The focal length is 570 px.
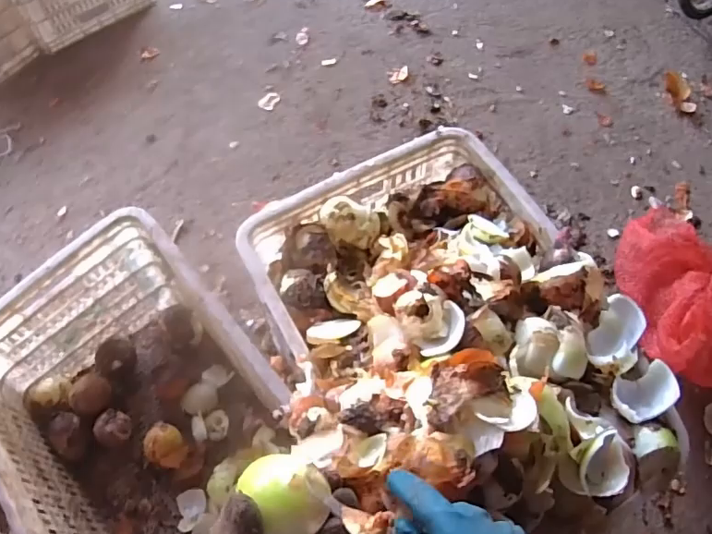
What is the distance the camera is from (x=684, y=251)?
37.09 inches

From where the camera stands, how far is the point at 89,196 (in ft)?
3.483

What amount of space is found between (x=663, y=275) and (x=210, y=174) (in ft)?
2.855

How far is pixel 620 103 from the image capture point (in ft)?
3.943

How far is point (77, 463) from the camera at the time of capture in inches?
30.34

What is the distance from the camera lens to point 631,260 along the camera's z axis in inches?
37.34

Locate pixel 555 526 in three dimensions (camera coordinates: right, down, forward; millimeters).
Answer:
(218, 256, 520)

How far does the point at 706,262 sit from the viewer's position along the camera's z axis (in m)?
0.939

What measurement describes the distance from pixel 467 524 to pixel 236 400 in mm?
575

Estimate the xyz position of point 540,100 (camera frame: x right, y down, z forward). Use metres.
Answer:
(0.419, -0.374, 1.185)

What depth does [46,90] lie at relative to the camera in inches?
48.35

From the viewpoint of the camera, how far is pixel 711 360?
76.7 cm

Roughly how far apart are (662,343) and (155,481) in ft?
2.642

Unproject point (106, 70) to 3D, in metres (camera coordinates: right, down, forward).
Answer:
(-0.589, -0.506, 1.250)

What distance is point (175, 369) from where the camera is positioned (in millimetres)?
857

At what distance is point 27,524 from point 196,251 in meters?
0.577
